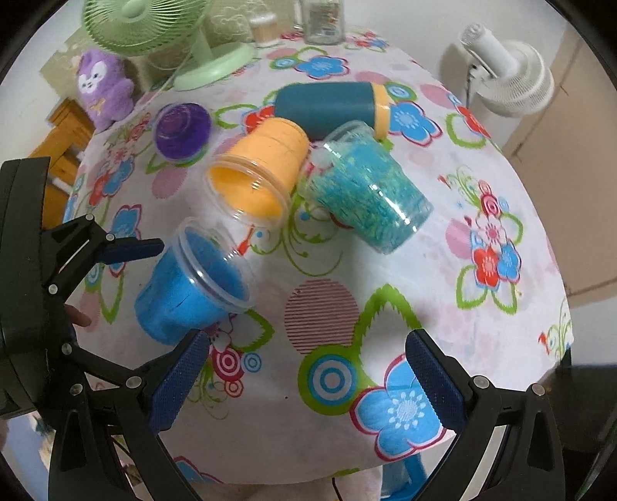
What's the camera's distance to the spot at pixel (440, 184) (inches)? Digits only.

7.8

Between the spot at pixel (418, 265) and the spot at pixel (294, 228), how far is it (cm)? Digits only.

10.9

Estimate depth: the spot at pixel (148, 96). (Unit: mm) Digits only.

333

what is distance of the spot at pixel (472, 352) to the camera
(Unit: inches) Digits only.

6.0

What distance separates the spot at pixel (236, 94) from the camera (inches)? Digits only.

10.7

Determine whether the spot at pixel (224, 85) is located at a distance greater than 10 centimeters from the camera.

yes

